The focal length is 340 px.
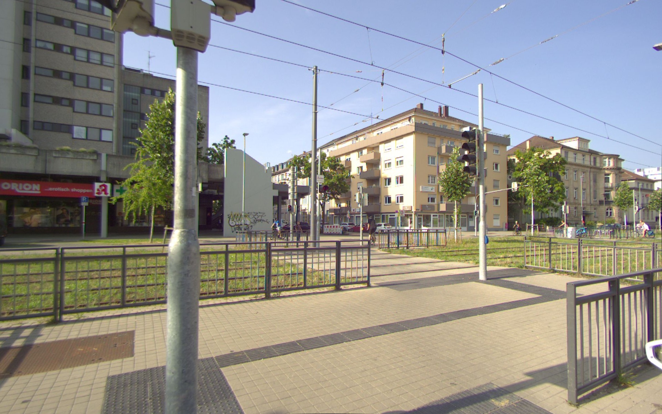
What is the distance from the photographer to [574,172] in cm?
7274

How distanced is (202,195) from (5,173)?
2084 cm

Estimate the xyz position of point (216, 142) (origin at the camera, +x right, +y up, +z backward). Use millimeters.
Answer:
(-14204, 7793, -41170)

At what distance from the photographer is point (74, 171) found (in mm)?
26485

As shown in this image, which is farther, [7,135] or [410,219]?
[410,219]

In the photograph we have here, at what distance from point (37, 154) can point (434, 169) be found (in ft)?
149

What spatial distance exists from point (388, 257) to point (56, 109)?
41.3 m

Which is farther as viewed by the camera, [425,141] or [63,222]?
[425,141]

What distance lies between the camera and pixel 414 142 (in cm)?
4934

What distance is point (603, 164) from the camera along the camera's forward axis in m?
77.0

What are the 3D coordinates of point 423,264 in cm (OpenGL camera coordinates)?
(280, -165, -1051)

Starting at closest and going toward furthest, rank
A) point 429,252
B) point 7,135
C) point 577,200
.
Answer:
point 429,252
point 7,135
point 577,200

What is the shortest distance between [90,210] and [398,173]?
128 ft

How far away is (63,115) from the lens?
36.5m

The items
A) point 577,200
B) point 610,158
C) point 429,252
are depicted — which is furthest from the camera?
point 610,158

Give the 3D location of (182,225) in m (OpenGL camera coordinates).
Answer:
(-0.81, -0.08, -1.81)

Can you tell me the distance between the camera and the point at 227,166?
32.7m

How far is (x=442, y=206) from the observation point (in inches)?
1972

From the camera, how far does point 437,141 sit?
51.7 metres

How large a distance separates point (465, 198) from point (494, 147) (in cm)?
1047

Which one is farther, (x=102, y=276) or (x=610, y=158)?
(x=610, y=158)

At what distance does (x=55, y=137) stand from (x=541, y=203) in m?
69.5

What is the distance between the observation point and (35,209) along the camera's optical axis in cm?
3078
